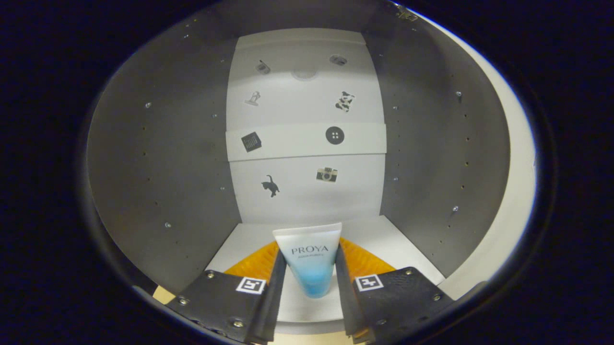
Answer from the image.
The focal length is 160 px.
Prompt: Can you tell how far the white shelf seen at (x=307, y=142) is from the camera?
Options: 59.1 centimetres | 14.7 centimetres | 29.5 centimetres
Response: 29.5 centimetres

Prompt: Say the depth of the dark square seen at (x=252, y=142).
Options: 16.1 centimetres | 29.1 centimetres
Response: 29.1 centimetres

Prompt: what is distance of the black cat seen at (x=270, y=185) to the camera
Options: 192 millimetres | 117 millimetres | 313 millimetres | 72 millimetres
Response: 313 millimetres

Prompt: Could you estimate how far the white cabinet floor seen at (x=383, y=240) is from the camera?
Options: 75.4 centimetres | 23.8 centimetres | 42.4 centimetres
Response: 23.8 centimetres

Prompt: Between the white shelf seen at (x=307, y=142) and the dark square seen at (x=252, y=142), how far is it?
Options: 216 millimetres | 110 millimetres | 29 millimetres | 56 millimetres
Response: 110 millimetres

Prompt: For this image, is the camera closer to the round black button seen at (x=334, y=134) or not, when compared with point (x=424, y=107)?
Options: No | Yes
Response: No

